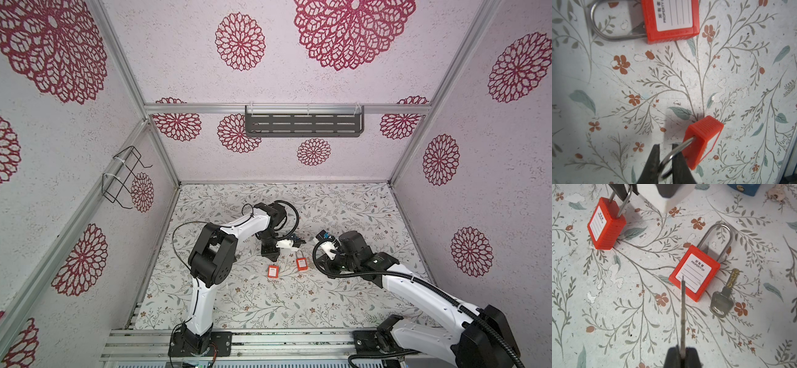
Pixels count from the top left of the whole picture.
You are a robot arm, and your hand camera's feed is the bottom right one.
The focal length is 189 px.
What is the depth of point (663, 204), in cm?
11.3
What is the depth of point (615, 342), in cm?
21.5
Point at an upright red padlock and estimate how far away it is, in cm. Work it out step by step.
Position in the image: (605, 227)
Edges: (596, 206), (626, 220)
Size in the image = sqrt((626 - 596)^2 + (220 - 206)^2) = 33 px
Physical size ≈ 3.7 cm
Distance = focal length * physical size / size in the image = 189 * 3.7 / 33 = 21.2 cm
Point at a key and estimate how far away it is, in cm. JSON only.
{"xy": [722, 302], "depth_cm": 20.5}
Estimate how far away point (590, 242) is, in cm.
25.2
